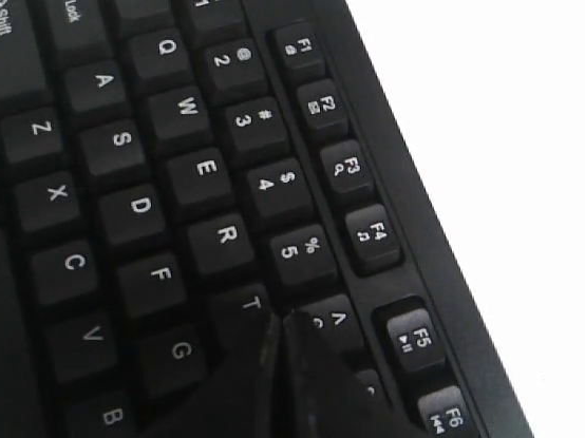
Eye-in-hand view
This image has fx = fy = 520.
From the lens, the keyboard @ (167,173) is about 5.4 in away.
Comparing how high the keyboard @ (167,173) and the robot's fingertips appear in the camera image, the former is higher.
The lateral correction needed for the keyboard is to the left.
